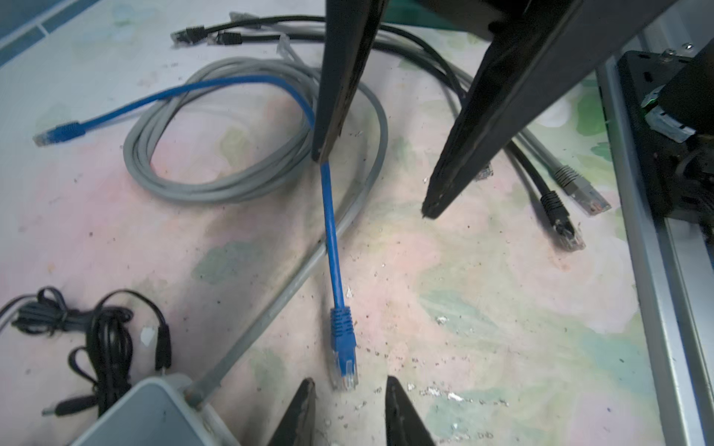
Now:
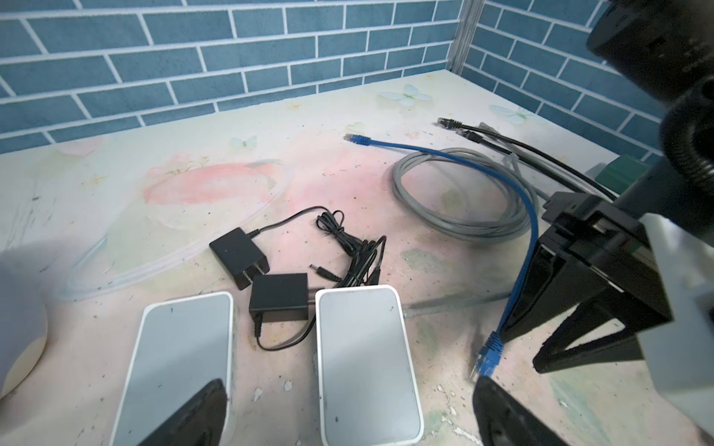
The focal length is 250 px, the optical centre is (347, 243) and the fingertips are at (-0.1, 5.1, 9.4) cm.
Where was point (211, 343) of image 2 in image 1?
out of view
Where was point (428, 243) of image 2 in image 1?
[225, 229]
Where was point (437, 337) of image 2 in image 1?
[281, 358]
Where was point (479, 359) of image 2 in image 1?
[334, 356]
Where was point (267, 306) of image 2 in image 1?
out of view
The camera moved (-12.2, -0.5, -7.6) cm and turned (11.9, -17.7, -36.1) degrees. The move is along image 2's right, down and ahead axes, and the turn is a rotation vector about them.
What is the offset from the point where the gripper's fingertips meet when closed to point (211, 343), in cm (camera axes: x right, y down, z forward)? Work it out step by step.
Match in image 1: out of view, so can't triangulate
Depth ≈ 19.5 cm
Right of the camera ≈ -10.6 cm
Down from the camera ≈ 7.2 cm
From the fingertips = (right, down, depth) - fingertips = (-10.6, 7.2, 19.5) - (-0.1, 5.1, 9.4) = (-10.5, 2.1, 10.1) cm
Between the fingers? no
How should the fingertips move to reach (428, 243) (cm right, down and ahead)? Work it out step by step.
Match in image 1: (225, 229)
Lens distortion: small
Corrected for the turn = (225, 229) rotated by (-11.9, 17.7, 36.1) degrees = (320, 237)
Parallax in x = 320 - 428 = -108 px
Pixels from centre = 320 - 347 = -27 px
Depth = (focal length * move right - pixels from centre * move ahead) / parallax = (250 * (-12.2) - (-27) * (-7.6)) / (-108) = (-3050 - 205.2) / (-108) = -3255.2 / (-108) = 30.1 cm
Right of the camera = (x - centre x) * depth / focal length = (428 - 347) * 30.1 / 250 = 9.8 cm
Down from the camera = (y - centre y) * depth / focal length = (243 - 243) * 30.1 / 250 = 0.0 cm
From the fingertips = (right, down, depth) - fingertips = (9.8, 0.0, 30.1) - (-0.1, 5.1, 9.4) = (9.9, -5.1, 20.7) cm
Between the fingers? no
